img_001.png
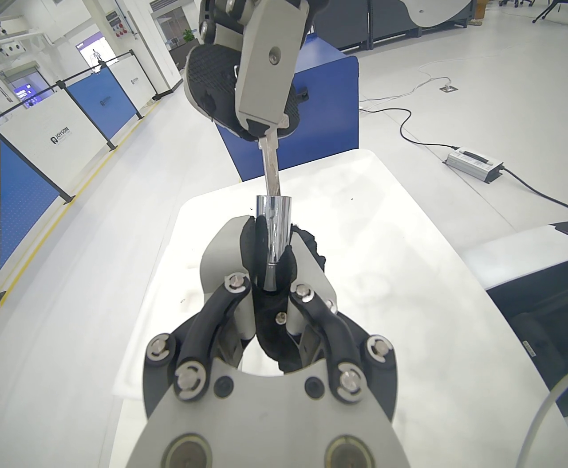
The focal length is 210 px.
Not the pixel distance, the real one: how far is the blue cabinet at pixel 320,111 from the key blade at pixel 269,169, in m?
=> 0.59
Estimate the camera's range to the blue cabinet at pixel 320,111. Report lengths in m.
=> 0.59
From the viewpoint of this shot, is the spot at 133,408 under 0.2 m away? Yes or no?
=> No.
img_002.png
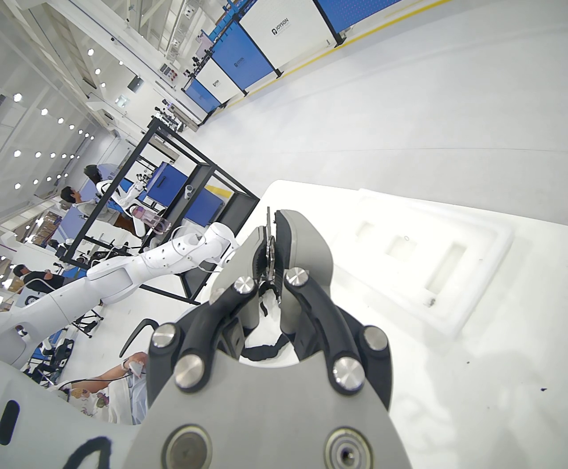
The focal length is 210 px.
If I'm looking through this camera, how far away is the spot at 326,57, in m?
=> 2.88
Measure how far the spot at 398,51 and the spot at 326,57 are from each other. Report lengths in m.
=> 1.32
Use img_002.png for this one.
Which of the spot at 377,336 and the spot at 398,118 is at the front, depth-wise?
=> spot at 377,336
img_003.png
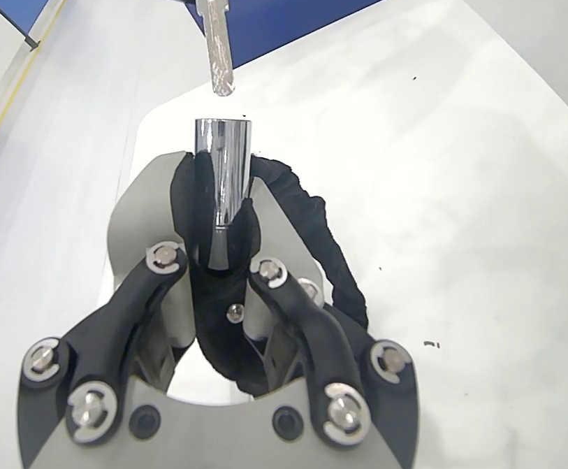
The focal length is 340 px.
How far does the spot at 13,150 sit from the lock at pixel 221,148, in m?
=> 3.03
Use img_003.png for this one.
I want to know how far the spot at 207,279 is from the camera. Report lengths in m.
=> 0.11
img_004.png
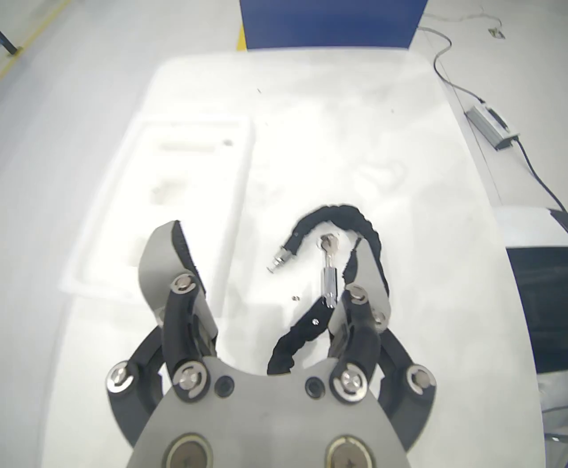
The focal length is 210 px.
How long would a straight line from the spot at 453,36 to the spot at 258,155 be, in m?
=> 2.22
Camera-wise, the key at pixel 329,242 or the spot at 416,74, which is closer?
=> key at pixel 329,242
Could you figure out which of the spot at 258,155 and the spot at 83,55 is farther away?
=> spot at 83,55
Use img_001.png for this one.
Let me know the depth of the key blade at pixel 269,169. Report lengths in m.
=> 0.11
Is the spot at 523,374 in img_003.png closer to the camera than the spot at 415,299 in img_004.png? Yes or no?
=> No.
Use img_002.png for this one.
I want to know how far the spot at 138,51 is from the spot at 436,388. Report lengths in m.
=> 6.13
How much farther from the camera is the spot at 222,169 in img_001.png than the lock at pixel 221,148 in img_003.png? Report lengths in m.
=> 1.92
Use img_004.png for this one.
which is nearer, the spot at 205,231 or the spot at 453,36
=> spot at 205,231
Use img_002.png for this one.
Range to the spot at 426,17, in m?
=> 1.85
